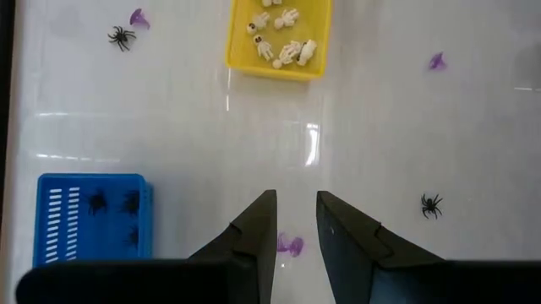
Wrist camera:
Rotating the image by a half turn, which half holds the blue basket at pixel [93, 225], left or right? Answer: right
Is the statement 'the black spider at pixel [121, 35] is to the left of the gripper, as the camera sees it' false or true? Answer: true
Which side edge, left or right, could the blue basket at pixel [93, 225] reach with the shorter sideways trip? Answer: left
